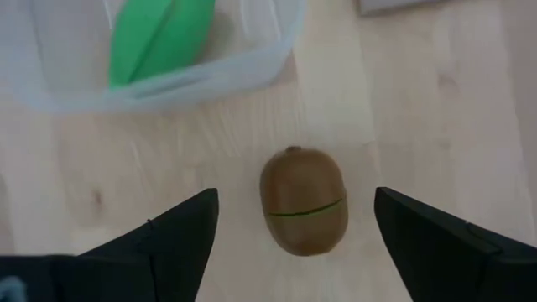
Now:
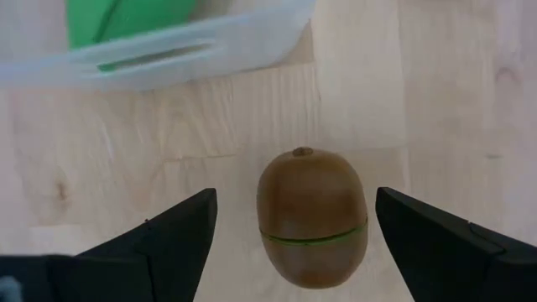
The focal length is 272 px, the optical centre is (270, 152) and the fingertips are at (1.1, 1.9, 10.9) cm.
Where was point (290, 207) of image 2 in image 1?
[286, 190]
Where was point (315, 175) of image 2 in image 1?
[304, 166]
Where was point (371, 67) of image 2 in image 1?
[343, 82]
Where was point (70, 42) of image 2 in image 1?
[109, 80]
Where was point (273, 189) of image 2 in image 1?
[271, 178]
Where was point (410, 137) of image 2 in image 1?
[377, 133]
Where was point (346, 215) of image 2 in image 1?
[330, 193]
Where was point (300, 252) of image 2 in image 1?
[296, 224]
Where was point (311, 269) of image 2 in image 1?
[305, 237]
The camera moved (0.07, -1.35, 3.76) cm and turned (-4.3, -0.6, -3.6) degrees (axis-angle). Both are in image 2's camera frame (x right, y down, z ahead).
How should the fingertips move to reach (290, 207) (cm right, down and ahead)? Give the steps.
In image 1: (286, 190)
Lens distortion: small
Without the rotation = (286, 190) rotated by (4.3, 0.6, 3.6) degrees = (287, 170)
Parallax in y = 170 - 207 = -37 px
Pixels from centre = 170 - 152 = 18 px
Depth = (focal length · move down - pixels from centre · move ahead) / parallax = (272 · (-1.35) - 18 · 3.76) / (-37) = (-367.2 - 67.68) / (-37) = -434.88 / (-37) = 11.8 cm
Right of the camera = (x - centre x) · depth / focal length = (290 - 270) · 11.8 / 272 = 0.9 cm
Down from the camera = (y - centre y) · depth / focal length = (207 - 152) · 11.8 / 272 = 2.4 cm
From the fingertips = (right, down, depth) - fingertips = (0.9, 2.4, 11.8) - (1.1, 1.9, 10.9) = (-0.2, 0.5, 0.9) cm
Is that point where the fingertips would close? maybe
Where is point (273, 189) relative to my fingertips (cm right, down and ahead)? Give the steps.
In image 1: (271, 178)
Lens distortion: small
Without the rotation = (271, 178) rotated by (4.3, 0.6, 3.6) degrees = (273, 158)
Parallax in y = 158 - 189 = -31 px
Pixels from centre = 158 - 152 = 6 px
Depth = (focal length · move down - pixels from centre · move ahead) / parallax = (272 · (-1.35) - 6 · 3.76) / (-31) = (-367.2 - 22.56) / (-31) = -389.76 / (-31) = 12.6 cm
Right of the camera = (x - centre x) · depth / focal length = (273 - 270) · 12.6 / 272 = 0.1 cm
Down from the camera = (y - centre y) · depth / focal length = (189 - 152) · 12.6 / 272 = 1.7 cm
From the fingertips = (right, down, depth) - fingertips = (0.1, 1.7, 12.6) - (1.1, 1.9, 10.9) = (-1.0, -0.2, 1.7) cm
Is that point where the fingertips would close? no
